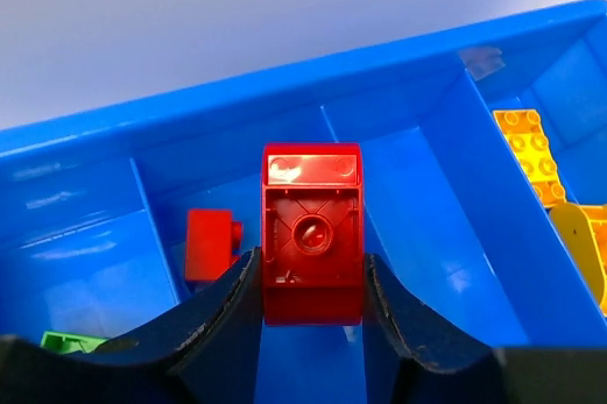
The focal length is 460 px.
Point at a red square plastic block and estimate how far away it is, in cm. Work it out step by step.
Pixel: (312, 181)
Opposite edges: (313, 144), (313, 324)
Apparent size = 324 − 144 = 180 px
True size ≈ 5.4 cm
Depth = focal length × true size ÷ apparent size = 460 × 5.4 ÷ 180 = 13.8 cm
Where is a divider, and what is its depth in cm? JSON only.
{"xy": [550, 297], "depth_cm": 22.5}
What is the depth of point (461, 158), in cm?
25.5
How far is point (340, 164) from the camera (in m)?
0.138
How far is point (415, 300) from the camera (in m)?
0.102
